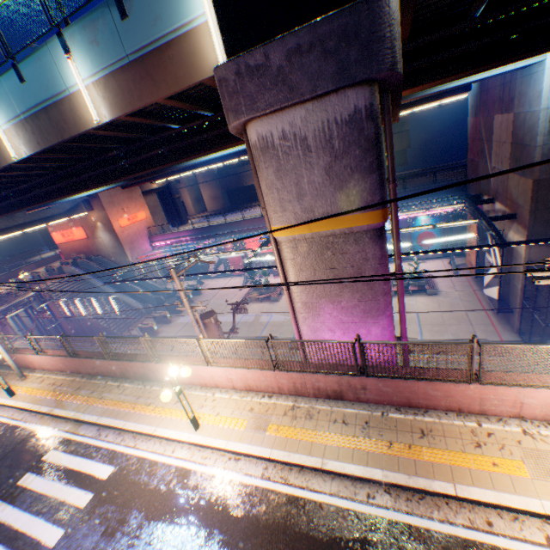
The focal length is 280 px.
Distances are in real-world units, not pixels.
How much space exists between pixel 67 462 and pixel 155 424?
9.66ft

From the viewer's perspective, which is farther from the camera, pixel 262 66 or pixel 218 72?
pixel 218 72

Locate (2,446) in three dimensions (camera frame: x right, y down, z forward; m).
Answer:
(-10.12, 6.36, 10.20)

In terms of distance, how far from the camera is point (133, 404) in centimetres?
1021

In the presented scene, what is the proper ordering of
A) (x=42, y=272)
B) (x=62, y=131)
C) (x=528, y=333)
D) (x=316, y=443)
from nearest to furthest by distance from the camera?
1. (x=316, y=443)
2. (x=62, y=131)
3. (x=528, y=333)
4. (x=42, y=272)

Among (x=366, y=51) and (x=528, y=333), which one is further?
(x=528, y=333)

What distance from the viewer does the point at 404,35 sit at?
25.6 ft

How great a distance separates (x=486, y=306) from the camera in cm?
1939

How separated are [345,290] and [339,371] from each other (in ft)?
7.74

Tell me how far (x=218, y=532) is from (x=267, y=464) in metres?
1.70

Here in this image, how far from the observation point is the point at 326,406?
8109 millimetres

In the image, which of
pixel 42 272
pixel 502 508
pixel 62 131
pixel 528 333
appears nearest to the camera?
pixel 502 508

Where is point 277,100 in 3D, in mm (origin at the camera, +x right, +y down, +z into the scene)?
(51, -4148, 6523)

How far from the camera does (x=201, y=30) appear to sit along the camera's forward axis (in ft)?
23.4

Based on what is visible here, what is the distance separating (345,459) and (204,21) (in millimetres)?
11467

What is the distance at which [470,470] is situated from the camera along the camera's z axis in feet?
19.2

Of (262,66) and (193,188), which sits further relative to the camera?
(193,188)

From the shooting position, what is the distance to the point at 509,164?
15.4m

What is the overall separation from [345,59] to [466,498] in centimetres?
929

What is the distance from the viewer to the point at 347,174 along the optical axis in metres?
6.82

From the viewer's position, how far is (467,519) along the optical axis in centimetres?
531

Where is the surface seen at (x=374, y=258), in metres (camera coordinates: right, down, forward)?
(2.75, -0.46, 7.62)

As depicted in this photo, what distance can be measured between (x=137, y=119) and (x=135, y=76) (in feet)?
5.55
